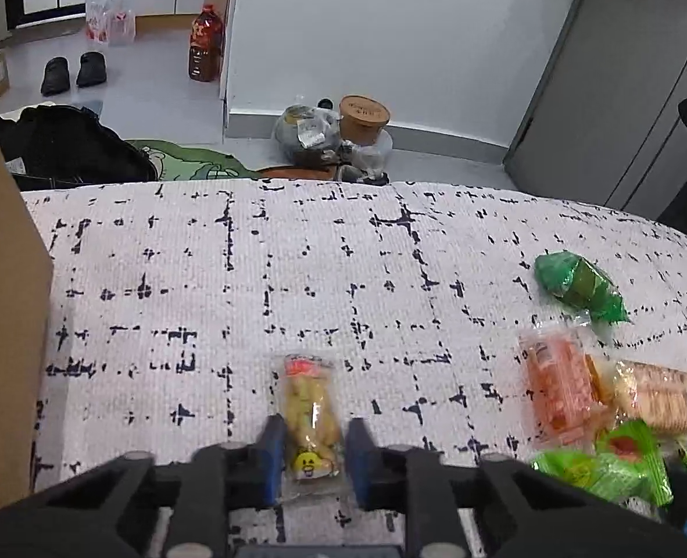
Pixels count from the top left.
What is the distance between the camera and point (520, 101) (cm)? The depth is 124.9 centimetres.
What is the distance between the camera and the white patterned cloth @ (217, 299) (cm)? The depth is 19.7 centimetres.
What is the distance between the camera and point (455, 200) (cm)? The depth is 28.5 centimetres.
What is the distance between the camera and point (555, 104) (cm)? The depth is 115.2 centimetres.
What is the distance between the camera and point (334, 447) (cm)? The depth is 14.5 centimetres.
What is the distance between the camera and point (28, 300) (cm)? The depth is 12.9 centimetres.
